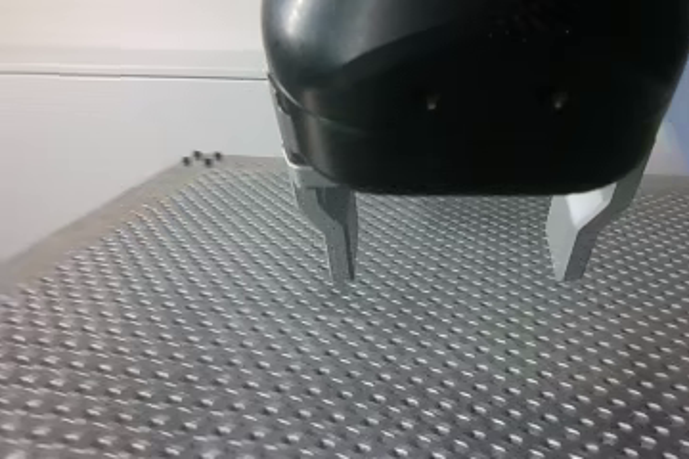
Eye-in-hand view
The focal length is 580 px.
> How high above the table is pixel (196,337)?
0 millimeters
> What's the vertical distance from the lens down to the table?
232 millimeters
